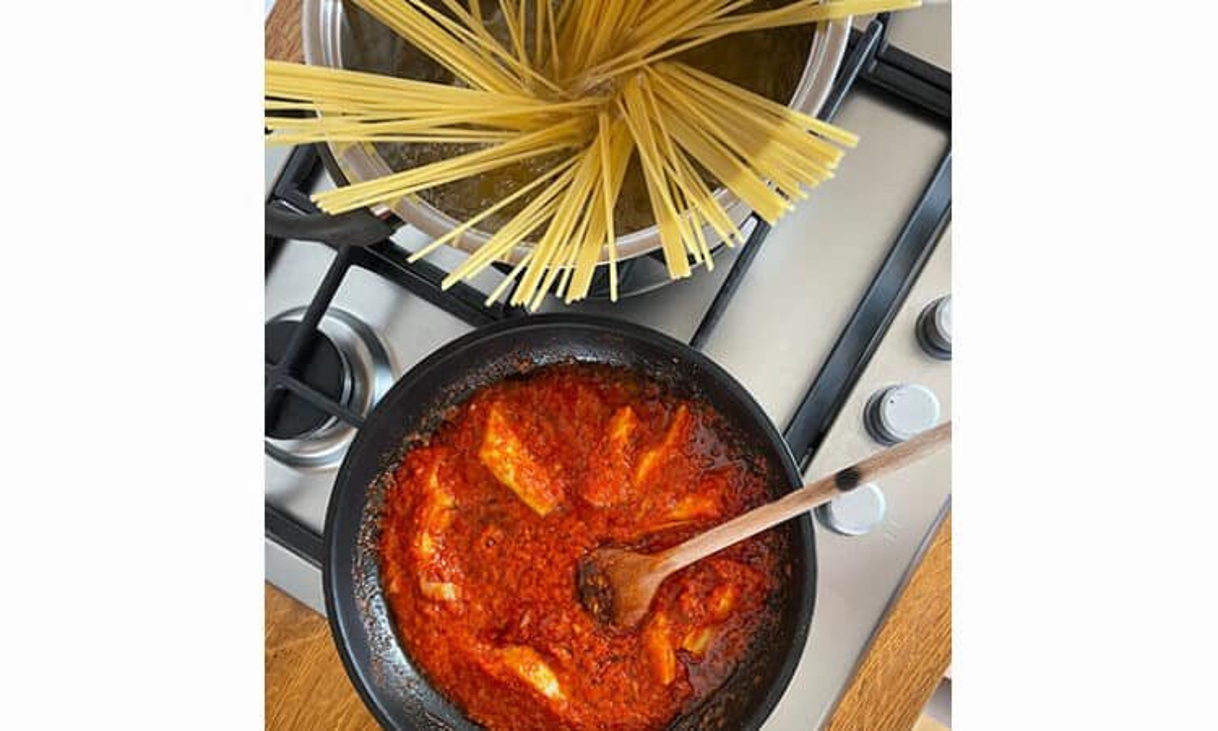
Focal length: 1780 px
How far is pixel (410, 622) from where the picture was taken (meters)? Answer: Estimated at 1.028 meters.
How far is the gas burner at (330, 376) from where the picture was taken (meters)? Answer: Estimated at 1.064 meters.
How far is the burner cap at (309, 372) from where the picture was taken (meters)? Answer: Estimated at 1.064 meters.
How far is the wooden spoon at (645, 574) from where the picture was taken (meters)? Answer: Estimated at 0.974 meters.
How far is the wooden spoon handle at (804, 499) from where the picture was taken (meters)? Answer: Estimated at 0.911 meters.
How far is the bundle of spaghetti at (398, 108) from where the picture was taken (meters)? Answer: Estimated at 0.893 meters.
